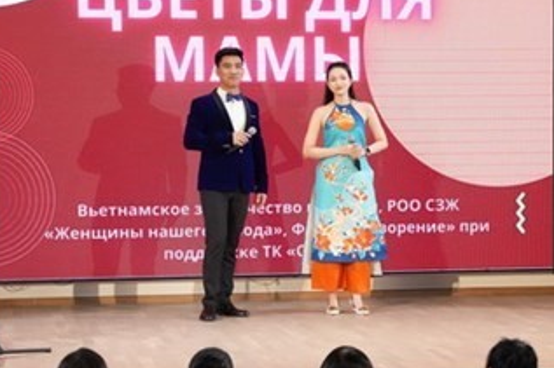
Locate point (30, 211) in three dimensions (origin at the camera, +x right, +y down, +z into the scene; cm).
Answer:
(-147, 17, 872)

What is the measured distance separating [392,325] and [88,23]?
2.62 m

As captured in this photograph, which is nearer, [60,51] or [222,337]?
[222,337]

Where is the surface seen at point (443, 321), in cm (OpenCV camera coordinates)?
(92, 76, 803)

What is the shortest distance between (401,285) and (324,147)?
62.4 inches

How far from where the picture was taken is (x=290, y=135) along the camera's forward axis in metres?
9.04

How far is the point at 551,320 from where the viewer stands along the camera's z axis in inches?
321

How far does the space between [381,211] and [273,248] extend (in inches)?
29.0

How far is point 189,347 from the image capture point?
698 centimetres

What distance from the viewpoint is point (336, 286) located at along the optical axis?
8282 mm

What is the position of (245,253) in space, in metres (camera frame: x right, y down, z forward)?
(-0.19, 0.43, 8.99)

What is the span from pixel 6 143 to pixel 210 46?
137 cm

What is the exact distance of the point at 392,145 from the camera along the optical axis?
30.1 feet

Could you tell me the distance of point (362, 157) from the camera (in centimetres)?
819

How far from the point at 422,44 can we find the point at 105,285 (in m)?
2.48

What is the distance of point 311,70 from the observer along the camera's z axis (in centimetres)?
905

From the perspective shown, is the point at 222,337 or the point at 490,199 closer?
the point at 222,337

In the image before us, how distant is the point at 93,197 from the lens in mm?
8818

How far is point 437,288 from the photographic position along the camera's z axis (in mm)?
9470

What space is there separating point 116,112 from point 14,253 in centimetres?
105

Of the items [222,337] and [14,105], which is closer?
[222,337]
